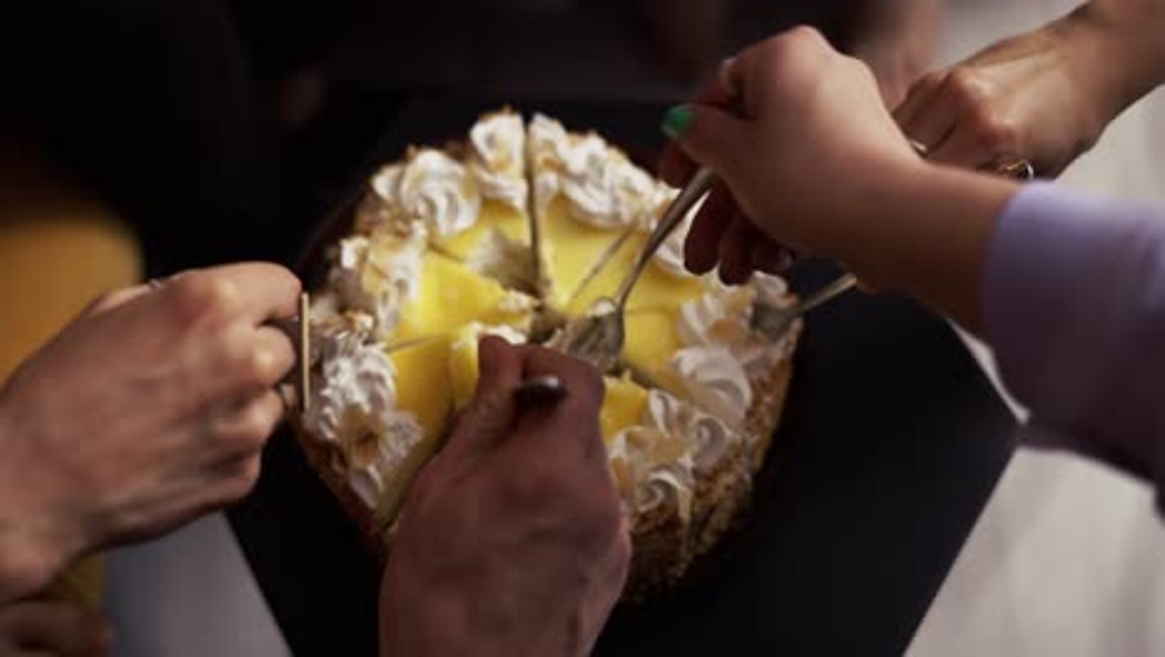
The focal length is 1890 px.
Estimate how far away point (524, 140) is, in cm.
100.9
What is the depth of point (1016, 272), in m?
0.653
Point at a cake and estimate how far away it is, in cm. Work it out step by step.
Pixel: (528, 284)
Edge pixels: (329, 255), (777, 419)
Size in the image = √((777 - 329)² + (419 - 255)²) = 477 px
Physical size ≈ 24.0 cm
Distance from the camera = focal length · physical size / size in the image = 1890 · 24.0 / 477 = 95.1 cm
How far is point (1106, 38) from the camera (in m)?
0.920
